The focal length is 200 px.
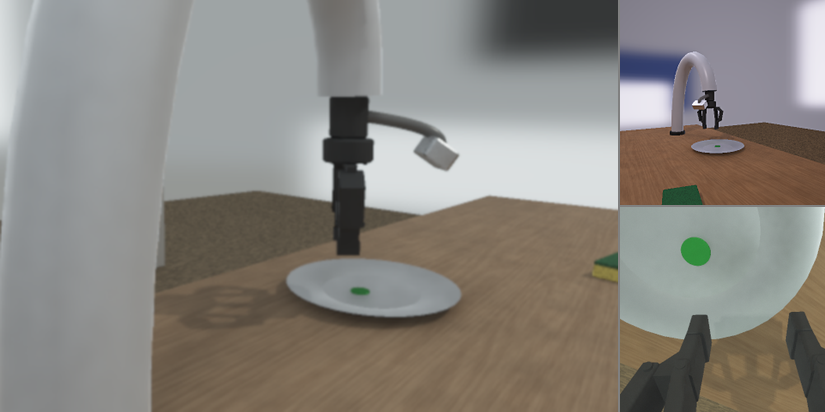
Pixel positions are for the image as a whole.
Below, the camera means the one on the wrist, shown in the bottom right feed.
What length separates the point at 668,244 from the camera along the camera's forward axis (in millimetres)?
179

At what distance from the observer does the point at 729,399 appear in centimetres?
31.7

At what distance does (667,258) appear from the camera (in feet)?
0.610

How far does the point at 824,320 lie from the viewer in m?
0.213

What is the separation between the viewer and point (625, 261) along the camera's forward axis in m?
0.193

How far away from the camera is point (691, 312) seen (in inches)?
8.39

